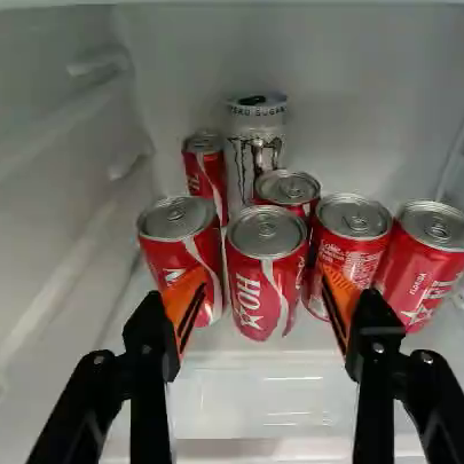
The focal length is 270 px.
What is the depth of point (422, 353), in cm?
11.9
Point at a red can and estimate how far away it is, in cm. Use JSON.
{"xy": [434, 244], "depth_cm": 17.9}
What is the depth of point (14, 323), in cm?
14.5
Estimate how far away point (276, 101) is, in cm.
24.2
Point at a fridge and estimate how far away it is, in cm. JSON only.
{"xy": [52, 68], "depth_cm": 17.8}
